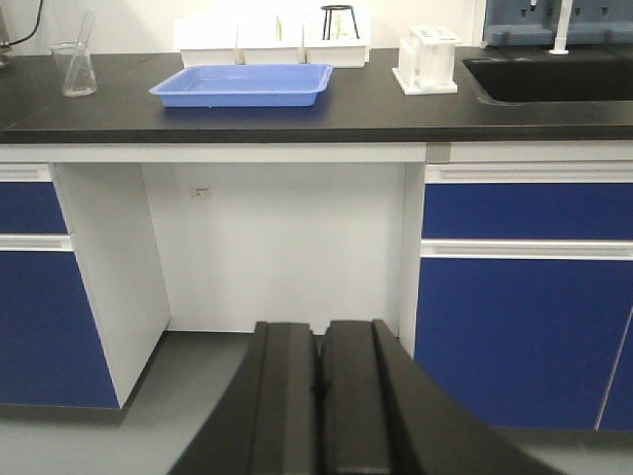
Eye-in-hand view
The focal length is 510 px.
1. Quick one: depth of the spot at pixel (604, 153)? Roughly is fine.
Around 0.8 m
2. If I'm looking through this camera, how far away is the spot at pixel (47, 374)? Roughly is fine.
Around 1.2 m
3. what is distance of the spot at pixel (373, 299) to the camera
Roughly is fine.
Around 1.4 m
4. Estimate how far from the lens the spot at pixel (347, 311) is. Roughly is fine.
Around 1.4 m
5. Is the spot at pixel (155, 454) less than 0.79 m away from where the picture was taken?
Nope
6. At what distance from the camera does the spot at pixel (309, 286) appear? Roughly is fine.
Around 1.4 m
